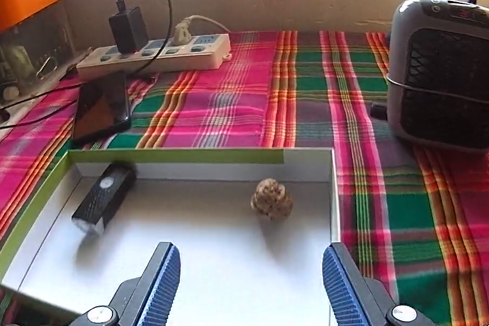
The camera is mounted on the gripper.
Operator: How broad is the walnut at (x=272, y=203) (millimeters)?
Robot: 28
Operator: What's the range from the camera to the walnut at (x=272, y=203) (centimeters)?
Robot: 21.8
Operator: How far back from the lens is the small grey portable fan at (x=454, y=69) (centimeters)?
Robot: 21.2
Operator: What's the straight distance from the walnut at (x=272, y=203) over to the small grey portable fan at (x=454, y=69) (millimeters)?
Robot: 175
